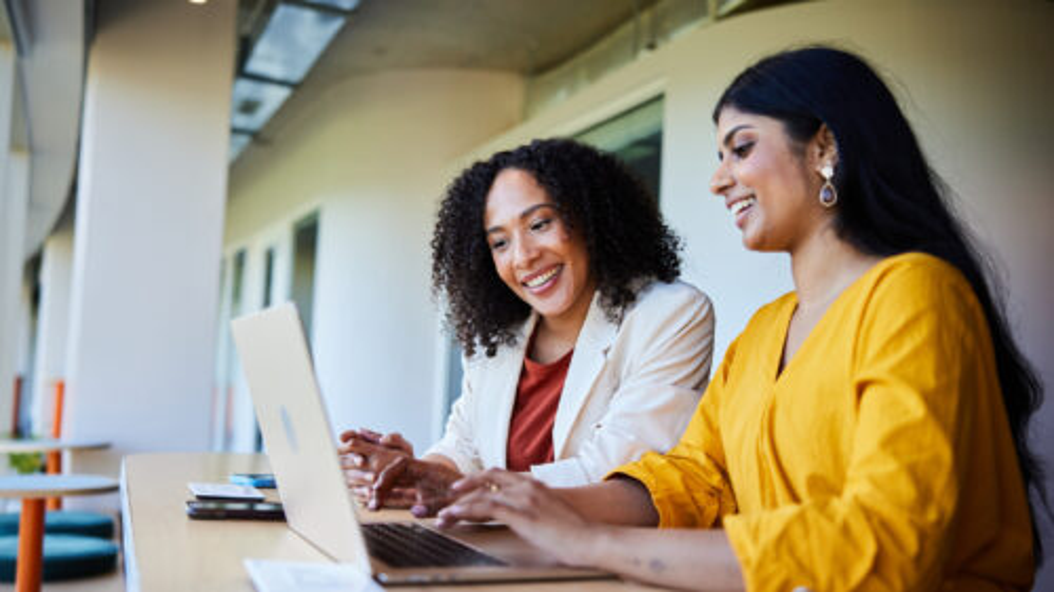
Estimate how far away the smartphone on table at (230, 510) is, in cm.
156.0
